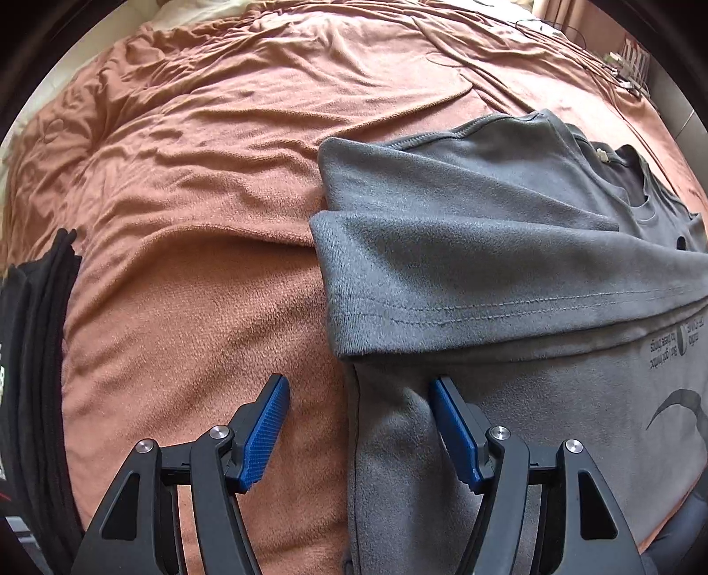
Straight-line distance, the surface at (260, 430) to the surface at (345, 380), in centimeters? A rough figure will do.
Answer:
4
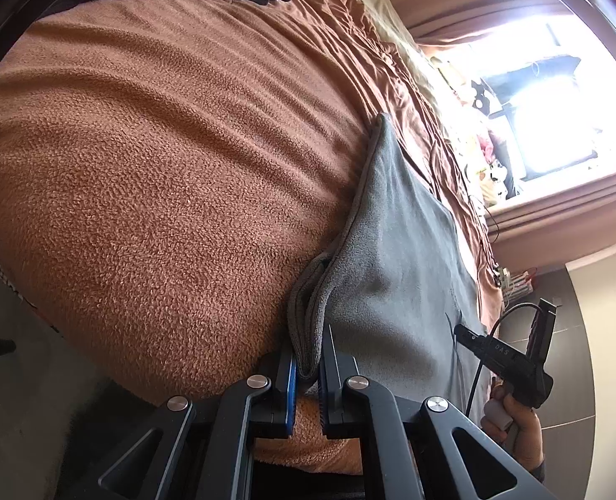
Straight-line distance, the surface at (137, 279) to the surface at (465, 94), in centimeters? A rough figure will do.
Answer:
188
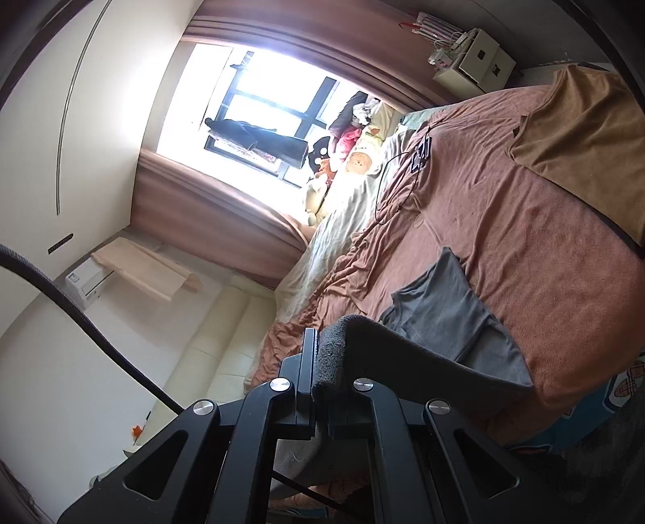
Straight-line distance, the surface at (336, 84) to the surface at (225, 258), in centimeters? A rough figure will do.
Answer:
209
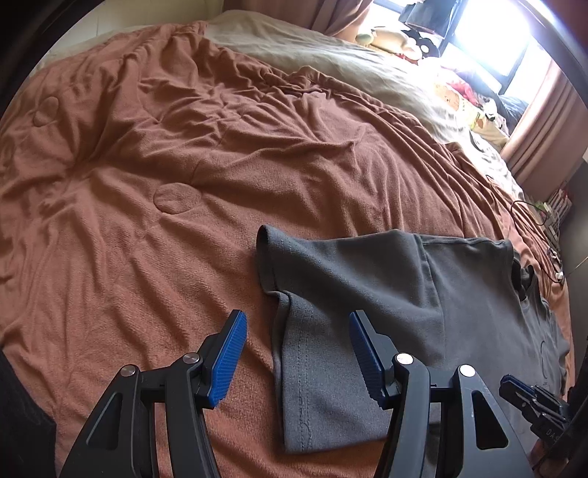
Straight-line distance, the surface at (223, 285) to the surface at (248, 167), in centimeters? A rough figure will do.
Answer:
14
